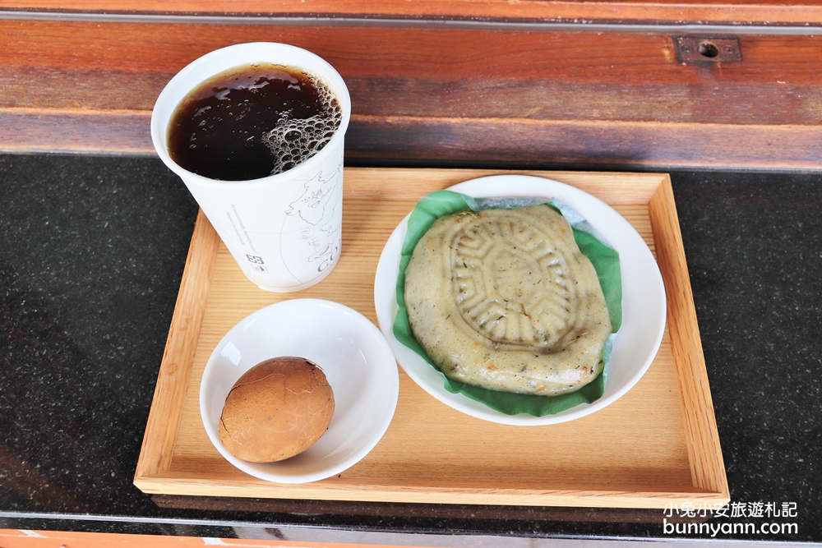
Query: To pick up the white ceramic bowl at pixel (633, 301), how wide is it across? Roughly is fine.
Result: Roughly 14 cm.
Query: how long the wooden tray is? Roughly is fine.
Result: It measures roughly 26 cm.
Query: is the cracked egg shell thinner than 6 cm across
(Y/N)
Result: Y
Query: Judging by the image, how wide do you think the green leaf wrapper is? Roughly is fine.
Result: Approximately 11 cm.
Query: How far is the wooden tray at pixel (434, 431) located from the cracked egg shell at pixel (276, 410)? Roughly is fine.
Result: ~8 cm
